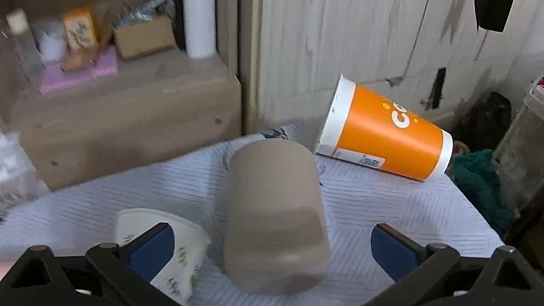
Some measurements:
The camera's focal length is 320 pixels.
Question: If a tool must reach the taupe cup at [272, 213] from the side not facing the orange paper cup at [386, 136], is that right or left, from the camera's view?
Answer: left

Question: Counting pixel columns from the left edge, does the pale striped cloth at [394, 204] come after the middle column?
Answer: yes

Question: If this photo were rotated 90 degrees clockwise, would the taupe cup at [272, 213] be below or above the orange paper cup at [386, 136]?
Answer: above

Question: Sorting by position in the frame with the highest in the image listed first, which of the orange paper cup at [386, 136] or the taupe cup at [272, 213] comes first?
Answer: the orange paper cup

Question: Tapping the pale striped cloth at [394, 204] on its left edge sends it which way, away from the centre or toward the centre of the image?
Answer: away from the centre

